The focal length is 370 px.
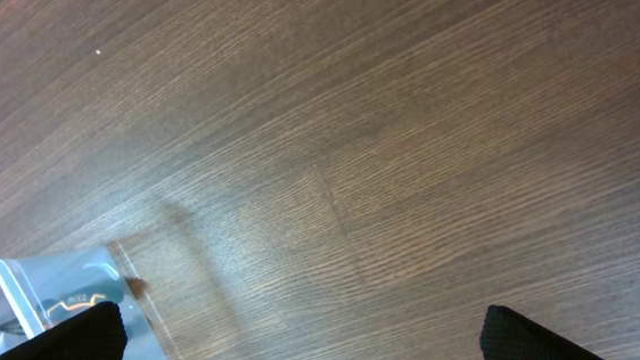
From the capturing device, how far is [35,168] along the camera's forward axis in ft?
1.107

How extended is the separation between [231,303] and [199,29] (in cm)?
22.0

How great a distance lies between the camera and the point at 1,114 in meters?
0.346

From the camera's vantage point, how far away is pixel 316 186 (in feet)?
0.892

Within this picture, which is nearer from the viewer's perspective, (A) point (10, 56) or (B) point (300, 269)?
(B) point (300, 269)

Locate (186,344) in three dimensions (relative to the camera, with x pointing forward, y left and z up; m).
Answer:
(0.305, 0.114, -0.140)

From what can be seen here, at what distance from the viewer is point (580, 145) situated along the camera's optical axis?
231 mm

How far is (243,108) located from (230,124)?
0.016m

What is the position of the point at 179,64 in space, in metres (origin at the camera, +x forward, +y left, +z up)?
(0.295, 0.114, 0.094)

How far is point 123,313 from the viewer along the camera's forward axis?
0.305 m

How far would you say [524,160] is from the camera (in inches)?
9.38

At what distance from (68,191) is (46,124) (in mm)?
67

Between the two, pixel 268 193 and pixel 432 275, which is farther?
pixel 268 193

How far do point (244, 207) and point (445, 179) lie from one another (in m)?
0.149

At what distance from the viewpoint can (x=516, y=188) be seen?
0.240 metres

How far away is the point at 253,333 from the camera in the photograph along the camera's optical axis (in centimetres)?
28.9

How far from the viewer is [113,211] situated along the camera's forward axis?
318 mm

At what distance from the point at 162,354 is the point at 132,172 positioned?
0.525 feet

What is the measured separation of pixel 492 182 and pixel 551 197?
0.035m

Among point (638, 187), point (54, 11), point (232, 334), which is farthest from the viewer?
point (54, 11)

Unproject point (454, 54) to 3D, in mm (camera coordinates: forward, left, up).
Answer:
(246, -88, 82)

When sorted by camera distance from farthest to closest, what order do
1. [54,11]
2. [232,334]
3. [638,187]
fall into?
[54,11] > [232,334] > [638,187]

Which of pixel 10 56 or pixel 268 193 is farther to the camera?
pixel 10 56
